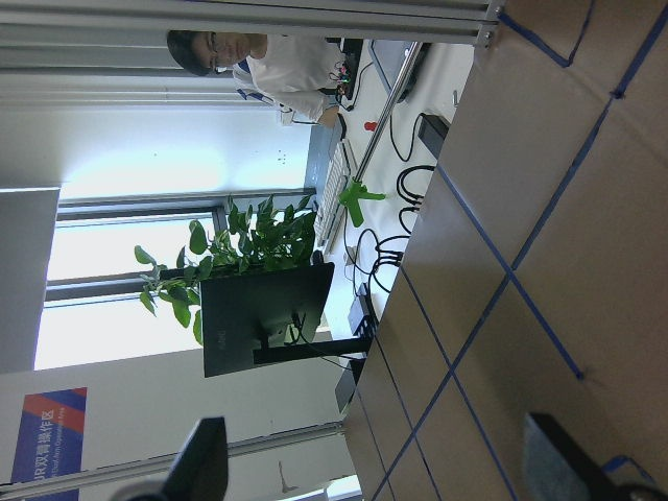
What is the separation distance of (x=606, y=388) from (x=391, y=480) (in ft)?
2.390

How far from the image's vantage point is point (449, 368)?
2.661ft

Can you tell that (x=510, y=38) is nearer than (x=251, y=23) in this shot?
No

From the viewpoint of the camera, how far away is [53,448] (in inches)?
92.48

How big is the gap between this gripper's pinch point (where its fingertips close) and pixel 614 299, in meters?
0.415

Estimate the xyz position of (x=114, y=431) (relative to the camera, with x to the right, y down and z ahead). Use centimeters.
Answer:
(-113.1, 92.3, 247.0)

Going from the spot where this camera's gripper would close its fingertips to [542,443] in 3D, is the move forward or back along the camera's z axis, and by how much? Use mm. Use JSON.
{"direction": "back", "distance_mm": 29}

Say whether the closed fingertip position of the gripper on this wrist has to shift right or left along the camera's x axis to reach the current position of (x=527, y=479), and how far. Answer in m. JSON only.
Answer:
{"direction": "right", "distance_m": 0.045}

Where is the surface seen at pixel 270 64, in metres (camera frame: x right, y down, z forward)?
(-0.215, -0.612, 1.594)

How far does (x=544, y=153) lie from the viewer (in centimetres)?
55.6

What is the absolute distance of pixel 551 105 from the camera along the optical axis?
539 millimetres

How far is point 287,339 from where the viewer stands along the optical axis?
1355 millimetres

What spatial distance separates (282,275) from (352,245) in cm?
35.8

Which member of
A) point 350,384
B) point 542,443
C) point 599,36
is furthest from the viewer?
point 350,384

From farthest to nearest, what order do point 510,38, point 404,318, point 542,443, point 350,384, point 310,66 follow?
point 310,66, point 350,384, point 404,318, point 510,38, point 542,443

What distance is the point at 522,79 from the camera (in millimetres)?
579

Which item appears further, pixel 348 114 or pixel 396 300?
pixel 348 114

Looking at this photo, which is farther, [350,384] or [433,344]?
[350,384]

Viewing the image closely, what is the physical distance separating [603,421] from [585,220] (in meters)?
0.211

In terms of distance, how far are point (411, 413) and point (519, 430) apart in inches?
13.77

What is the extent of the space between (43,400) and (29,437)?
0.205 m

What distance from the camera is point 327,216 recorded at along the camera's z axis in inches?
61.57

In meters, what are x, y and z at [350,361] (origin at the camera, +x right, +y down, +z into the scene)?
(0.039, 0.309, 1.352)

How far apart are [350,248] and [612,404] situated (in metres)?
1.010

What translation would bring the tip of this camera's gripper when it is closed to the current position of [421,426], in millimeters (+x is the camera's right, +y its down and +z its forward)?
(151, 280, 771)

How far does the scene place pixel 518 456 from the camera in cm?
65.1

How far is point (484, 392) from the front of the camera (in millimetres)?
714
